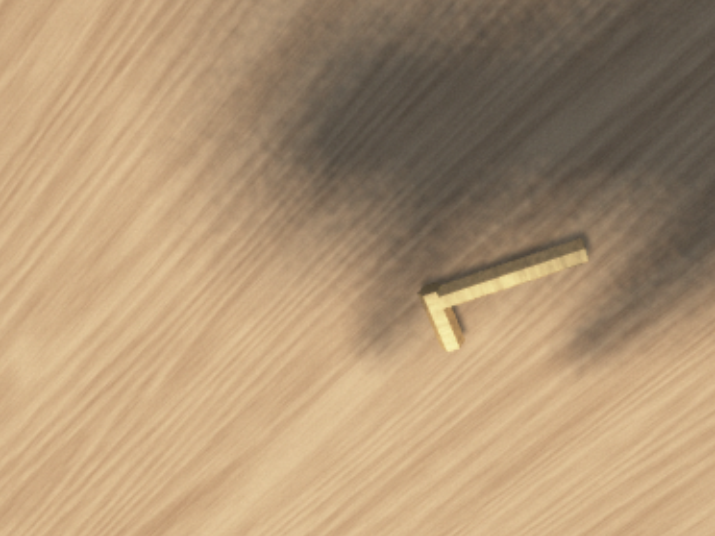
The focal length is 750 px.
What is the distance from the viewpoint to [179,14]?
136 mm

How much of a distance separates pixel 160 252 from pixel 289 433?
0.165 ft

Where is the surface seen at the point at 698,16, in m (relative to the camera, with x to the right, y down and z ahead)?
(0.059, -0.044, 0.126)

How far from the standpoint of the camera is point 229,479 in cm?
17.9

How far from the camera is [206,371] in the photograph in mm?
167

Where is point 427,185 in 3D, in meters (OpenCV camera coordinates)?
(0.014, -0.016, 0.144)

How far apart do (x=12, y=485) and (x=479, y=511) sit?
0.11 meters

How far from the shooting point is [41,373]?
0.563 feet

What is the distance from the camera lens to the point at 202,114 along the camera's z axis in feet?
0.47

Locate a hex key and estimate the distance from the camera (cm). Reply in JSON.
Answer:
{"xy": [491, 283], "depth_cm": 14.6}

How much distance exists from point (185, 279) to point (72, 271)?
24 millimetres

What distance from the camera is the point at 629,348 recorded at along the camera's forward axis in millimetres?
155

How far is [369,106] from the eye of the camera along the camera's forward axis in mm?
139

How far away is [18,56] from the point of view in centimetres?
14.2

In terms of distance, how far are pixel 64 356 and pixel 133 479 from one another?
35 mm
